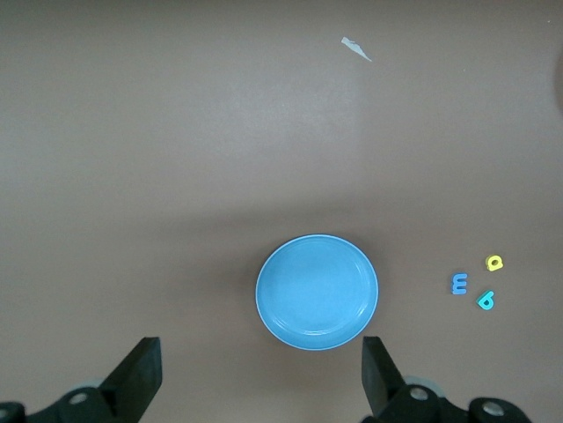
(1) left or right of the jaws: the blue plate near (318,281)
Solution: right
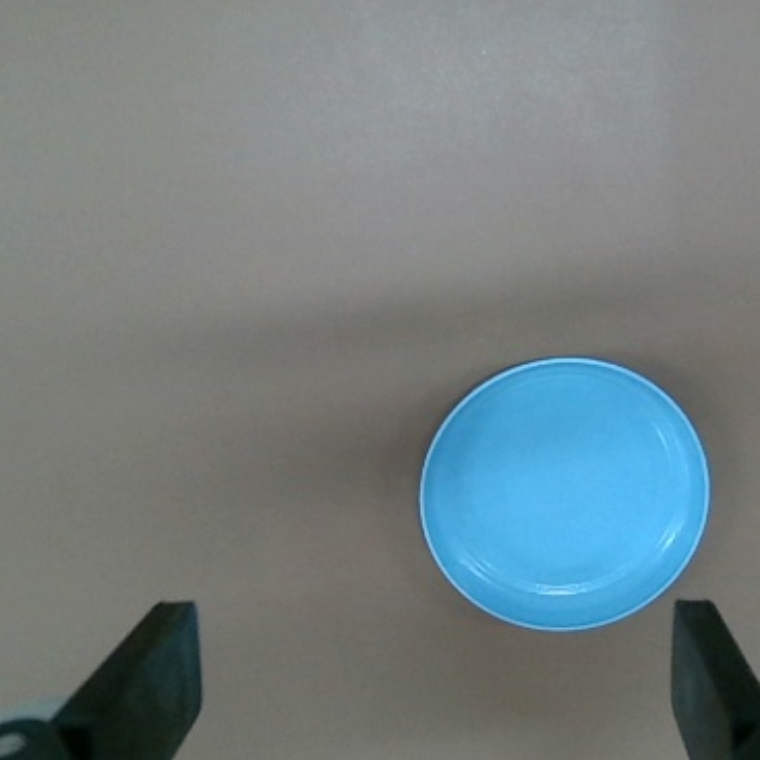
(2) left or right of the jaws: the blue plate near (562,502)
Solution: right
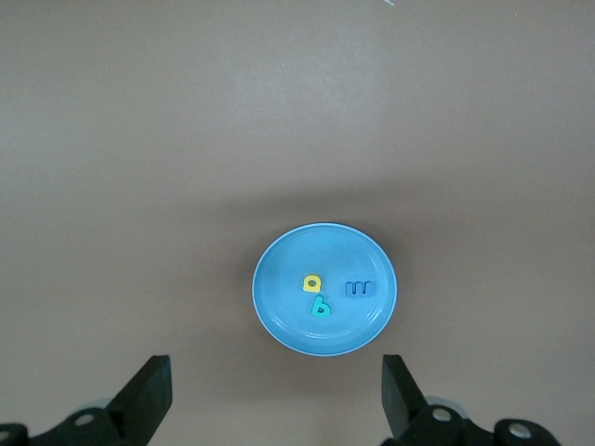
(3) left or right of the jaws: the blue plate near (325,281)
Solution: right
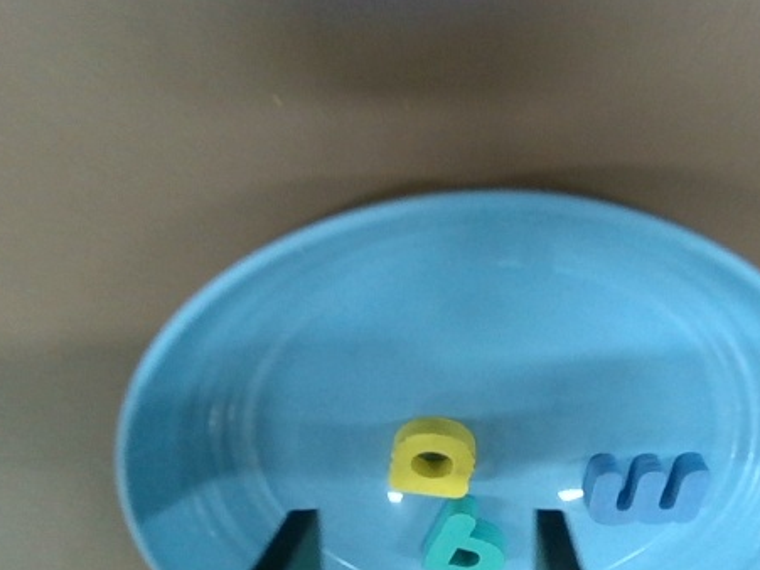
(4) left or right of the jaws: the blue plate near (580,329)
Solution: right
